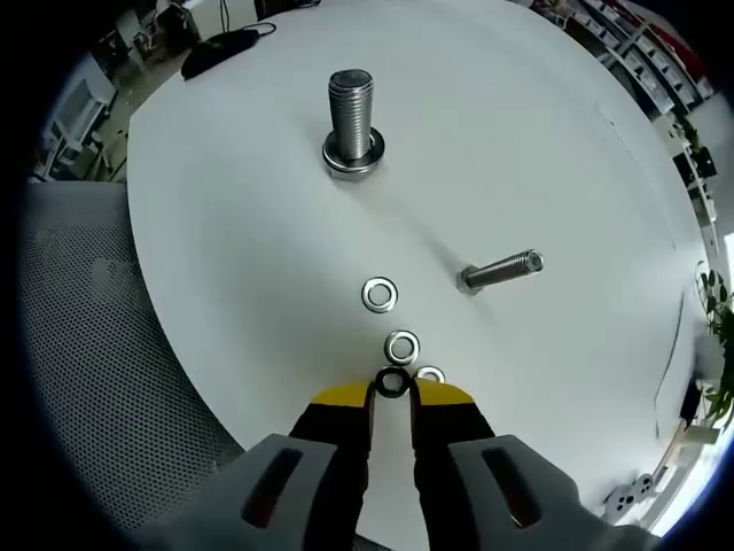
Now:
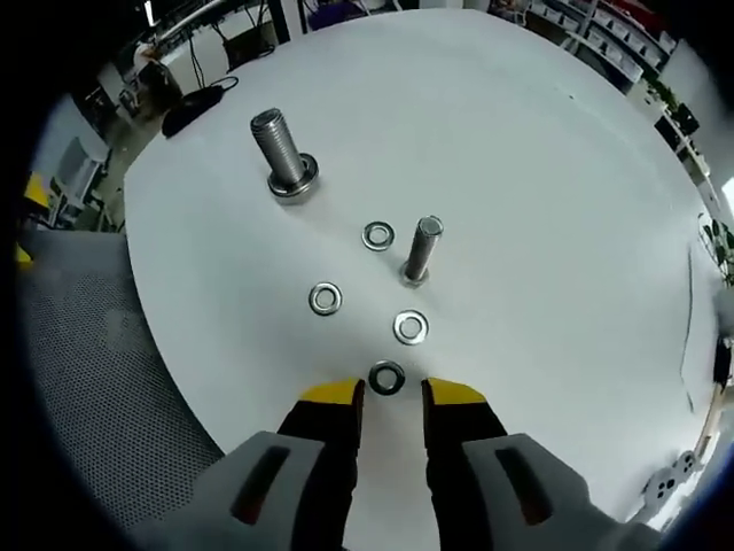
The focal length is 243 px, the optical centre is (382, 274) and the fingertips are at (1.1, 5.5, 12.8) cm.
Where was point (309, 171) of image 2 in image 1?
[374, 149]
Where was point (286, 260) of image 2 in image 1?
[335, 244]
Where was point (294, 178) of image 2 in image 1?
[356, 153]
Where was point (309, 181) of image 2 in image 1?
[374, 161]
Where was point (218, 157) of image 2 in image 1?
[249, 109]
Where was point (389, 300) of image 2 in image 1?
[444, 305]
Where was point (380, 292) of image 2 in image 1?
[436, 296]
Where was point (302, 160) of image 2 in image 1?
[369, 135]
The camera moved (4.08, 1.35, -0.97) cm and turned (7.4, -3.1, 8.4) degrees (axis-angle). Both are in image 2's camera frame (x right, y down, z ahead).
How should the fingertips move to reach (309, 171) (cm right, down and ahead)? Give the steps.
Match in image 1: (374, 149)
Lens distortion: too large to triangulate
Estimated depth ≈ 14.4 cm
Right of the camera ≈ -4.8 cm
Down from the camera ≈ -6.8 cm
From the fingertips = (right, down, depth) − fingertips = (-4.8, -6.8, 14.4) − (1.1, 5.5, 12.8) = (-5.9, -12.3, 1.6) cm
Between the fingers? no
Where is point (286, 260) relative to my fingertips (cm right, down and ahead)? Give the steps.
Match in image 1: (335, 244)
Lens distortion: too large to triangulate
Estimated depth ≈ 14.4 cm
Right of the camera ≈ -6.1 cm
Down from the camera ≈ -0.9 cm
From the fingertips = (right, down, depth) − fingertips = (-6.1, -0.9, 14.4) − (1.1, 5.5, 12.8) = (-7.2, -6.4, 1.6) cm
Between the fingers? no
